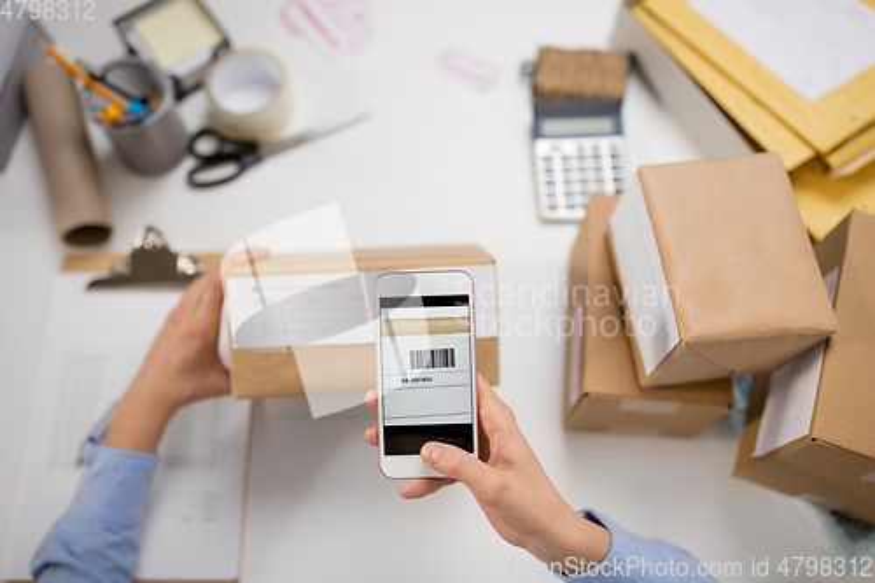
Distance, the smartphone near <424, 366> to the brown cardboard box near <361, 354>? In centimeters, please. approximately 5.6 cm
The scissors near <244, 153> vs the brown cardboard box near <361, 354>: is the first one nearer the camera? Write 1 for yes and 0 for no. 0
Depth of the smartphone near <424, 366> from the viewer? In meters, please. approximately 0.454 m
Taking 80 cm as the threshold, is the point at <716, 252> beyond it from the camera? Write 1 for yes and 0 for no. 0
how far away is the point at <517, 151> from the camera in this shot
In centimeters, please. approximately 72.0 cm
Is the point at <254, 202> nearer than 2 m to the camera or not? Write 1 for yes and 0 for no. 1
